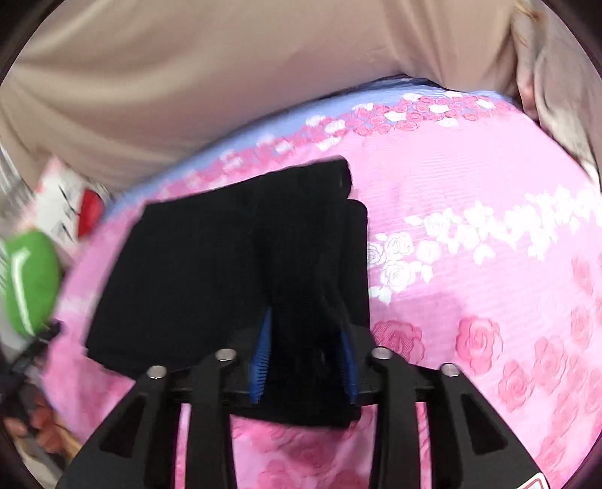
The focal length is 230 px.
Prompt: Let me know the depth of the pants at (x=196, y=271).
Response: 202 millimetres.

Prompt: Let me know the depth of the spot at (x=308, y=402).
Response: 116 millimetres.

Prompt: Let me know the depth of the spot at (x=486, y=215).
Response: 157 millimetres.

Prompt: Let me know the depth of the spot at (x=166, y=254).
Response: 230 millimetres.

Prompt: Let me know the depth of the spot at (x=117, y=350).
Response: 170 millimetres.

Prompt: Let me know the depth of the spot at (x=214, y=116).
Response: 399 millimetres.

